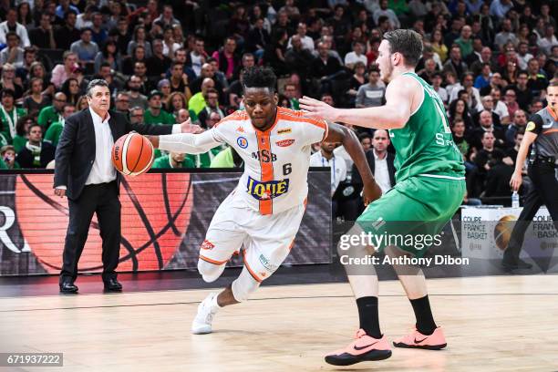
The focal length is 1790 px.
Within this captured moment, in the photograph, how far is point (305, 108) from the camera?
10.6 m

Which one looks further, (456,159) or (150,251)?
(150,251)

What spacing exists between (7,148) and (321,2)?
19474mm

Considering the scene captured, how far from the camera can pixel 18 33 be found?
31.6 metres

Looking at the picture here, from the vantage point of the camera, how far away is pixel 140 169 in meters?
13.7

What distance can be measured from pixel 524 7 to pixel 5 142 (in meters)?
23.2

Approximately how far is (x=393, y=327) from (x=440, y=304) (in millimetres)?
2750

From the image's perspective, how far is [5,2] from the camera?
109 ft

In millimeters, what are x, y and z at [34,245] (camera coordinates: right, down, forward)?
(-2891, 705, 21094)

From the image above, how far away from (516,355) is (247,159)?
281 centimetres

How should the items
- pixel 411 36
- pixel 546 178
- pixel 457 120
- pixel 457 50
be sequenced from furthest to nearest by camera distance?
1. pixel 457 50
2. pixel 457 120
3. pixel 546 178
4. pixel 411 36

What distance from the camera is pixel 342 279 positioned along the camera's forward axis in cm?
2097

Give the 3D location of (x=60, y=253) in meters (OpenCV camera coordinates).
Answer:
(-2.60, 0.80, 21.28)

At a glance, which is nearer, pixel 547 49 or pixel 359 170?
pixel 359 170

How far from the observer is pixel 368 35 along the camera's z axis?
132 feet

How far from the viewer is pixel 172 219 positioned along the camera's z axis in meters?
22.2

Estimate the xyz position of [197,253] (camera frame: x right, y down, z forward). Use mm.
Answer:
(-1021, 850, 22344)

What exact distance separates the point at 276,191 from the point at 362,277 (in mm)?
2236

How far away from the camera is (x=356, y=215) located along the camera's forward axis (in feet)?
82.0

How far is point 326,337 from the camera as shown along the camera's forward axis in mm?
13094

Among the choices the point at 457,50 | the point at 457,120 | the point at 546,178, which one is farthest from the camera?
the point at 457,50

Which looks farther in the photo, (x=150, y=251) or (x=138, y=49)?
(x=138, y=49)

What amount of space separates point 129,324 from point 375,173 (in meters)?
11.6
